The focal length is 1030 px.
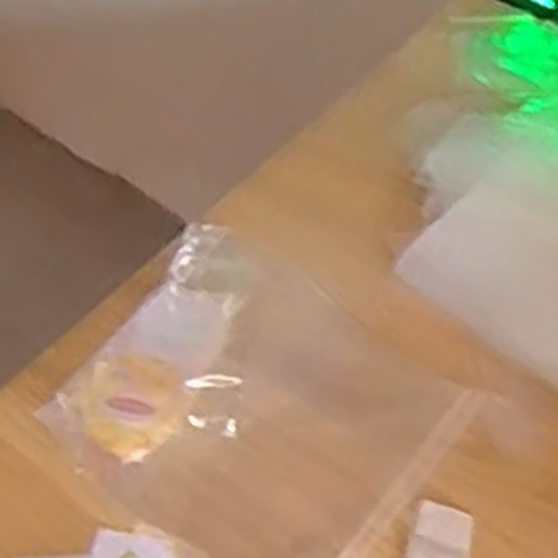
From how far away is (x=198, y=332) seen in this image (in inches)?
24.21

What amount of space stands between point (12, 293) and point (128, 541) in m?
0.85

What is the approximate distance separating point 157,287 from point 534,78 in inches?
14.07

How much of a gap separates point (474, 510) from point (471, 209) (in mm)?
200

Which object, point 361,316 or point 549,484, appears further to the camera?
point 361,316

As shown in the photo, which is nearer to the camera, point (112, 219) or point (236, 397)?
point (236, 397)

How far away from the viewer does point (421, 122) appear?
0.75 meters

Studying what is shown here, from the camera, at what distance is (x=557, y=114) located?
77.4 centimetres

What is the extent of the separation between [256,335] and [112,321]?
0.300ft

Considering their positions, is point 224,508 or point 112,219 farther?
point 112,219

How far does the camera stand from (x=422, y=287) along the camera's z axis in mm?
656

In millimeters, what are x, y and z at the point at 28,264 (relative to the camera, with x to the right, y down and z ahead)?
(-331, -19, 1348)

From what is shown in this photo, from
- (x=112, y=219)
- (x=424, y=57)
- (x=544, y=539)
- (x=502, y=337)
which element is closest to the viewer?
(x=544, y=539)

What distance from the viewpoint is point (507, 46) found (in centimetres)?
83.2

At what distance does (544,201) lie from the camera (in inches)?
26.36

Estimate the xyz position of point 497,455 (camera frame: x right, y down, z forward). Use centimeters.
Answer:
(12.5, 10.1, 59.0)

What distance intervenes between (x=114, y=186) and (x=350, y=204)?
70.4 centimetres

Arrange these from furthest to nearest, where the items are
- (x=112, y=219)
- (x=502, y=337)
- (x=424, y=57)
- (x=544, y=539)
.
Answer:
(x=112, y=219) > (x=424, y=57) > (x=502, y=337) > (x=544, y=539)

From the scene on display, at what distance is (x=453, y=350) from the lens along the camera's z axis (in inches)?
24.88

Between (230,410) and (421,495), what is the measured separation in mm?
119

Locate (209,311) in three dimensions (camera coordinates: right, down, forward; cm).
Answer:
(-4.2, 2.0, 62.4)

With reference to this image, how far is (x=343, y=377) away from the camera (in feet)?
2.01

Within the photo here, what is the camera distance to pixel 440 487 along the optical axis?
0.57m
